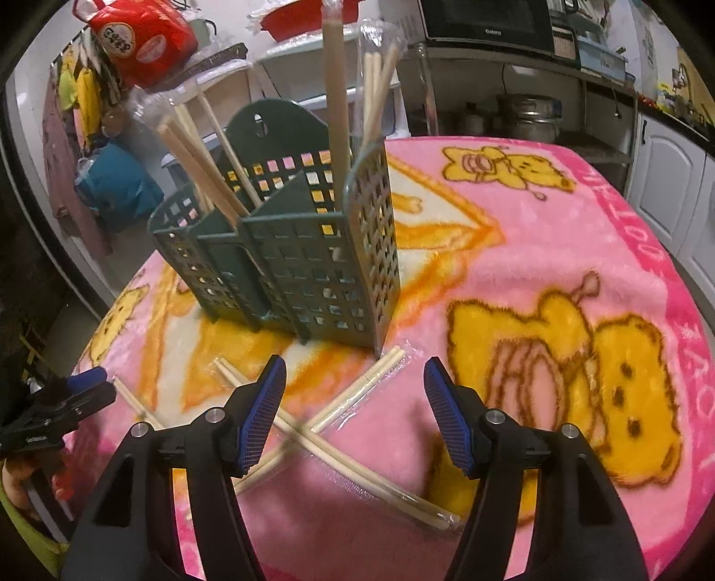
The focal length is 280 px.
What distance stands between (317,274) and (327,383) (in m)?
0.076

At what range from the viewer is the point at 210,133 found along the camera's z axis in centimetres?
58.3

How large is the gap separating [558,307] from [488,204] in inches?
6.28

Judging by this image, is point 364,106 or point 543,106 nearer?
point 364,106

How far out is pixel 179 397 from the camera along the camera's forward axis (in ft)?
0.617

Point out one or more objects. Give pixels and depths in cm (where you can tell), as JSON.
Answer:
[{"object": "dark green lattice utensil holder", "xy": [295, 259], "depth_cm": 14.1}, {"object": "shelf", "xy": [596, 147]}, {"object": "microwave", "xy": [487, 19]}, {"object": "red bag", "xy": [142, 35]}, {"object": "pink cartoon blanket", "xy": [558, 250], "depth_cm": 18.7}]

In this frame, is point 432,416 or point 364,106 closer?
point 364,106

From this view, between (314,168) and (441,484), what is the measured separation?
21.0 centimetres

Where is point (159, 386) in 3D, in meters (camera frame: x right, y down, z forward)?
(-0.184, 0.087, 0.200)

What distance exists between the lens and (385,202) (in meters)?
0.158

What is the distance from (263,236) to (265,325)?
4.06 inches

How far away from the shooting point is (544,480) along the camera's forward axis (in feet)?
0.179

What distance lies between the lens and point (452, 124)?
32.75 inches

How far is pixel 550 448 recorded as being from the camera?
0.060 m

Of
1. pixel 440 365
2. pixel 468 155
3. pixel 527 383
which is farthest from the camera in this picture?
pixel 468 155

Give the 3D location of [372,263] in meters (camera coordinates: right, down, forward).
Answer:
(0.010, -0.017, 0.149)

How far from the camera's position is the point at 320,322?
0.185 m

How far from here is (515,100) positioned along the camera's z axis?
24.05 inches
